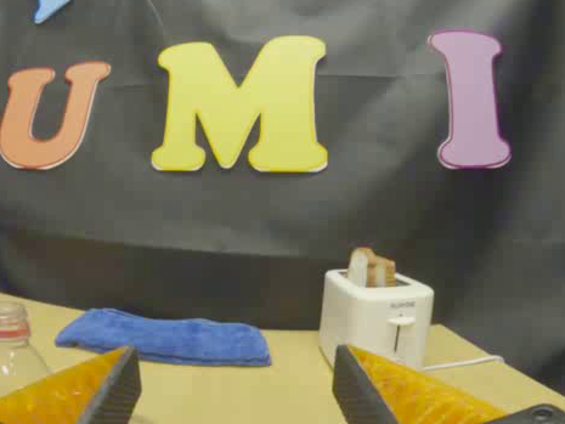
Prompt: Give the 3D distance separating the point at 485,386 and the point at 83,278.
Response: About 30.2 inches

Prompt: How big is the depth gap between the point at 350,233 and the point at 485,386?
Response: About 9.7 inches

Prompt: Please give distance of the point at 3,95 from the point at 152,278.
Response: About 27.6 inches

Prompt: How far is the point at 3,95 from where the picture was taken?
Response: About 31.3 inches

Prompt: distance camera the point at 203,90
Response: About 28.8 inches

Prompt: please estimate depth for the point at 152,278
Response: About 28.2 inches

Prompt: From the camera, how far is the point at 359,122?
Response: About 27.0 inches

